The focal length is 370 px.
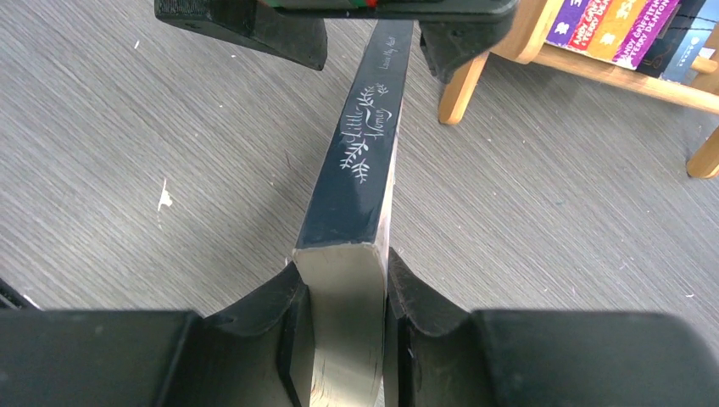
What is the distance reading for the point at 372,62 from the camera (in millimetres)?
160

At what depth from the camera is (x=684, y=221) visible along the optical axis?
425 mm

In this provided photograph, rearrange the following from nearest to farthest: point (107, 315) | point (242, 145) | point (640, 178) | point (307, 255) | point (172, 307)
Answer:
point (107, 315) < point (307, 255) < point (172, 307) < point (242, 145) < point (640, 178)

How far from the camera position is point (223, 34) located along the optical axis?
0.122 meters

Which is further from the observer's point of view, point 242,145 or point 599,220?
point 599,220

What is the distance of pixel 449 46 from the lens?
107 mm

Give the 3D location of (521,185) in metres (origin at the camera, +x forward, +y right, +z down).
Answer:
(0.362, 0.164, -0.023)

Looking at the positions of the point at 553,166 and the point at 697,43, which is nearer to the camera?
the point at 697,43

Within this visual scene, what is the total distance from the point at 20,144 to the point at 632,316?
32.8cm

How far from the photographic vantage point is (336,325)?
0.106m

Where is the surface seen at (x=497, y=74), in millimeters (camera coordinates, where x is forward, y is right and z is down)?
(380, 148, -140)

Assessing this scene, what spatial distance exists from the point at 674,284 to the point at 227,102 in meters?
0.496

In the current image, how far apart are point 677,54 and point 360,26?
0.810 feet

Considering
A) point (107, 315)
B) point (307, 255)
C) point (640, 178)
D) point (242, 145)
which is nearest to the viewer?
point (107, 315)

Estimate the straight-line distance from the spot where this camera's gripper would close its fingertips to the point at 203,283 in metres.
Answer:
0.156

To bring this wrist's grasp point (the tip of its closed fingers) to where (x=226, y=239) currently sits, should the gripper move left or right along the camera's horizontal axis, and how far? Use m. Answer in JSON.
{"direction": "left", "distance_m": 0.091}

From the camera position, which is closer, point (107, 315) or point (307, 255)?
point (107, 315)

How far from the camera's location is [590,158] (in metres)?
0.398

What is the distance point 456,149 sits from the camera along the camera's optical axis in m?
0.347

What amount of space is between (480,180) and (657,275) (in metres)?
0.238

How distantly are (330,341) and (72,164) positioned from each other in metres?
0.243

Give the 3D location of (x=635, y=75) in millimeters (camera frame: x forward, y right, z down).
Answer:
(301, 232, -110)

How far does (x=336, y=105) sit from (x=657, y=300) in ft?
1.295

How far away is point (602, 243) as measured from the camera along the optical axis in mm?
380

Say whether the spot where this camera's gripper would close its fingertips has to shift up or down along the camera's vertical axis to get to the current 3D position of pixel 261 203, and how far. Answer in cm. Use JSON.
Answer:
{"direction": "up", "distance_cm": 2.1}

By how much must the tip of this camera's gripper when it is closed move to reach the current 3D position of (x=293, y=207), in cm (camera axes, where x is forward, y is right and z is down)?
(14.0, -4.5, -1.9)

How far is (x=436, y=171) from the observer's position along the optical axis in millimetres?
335
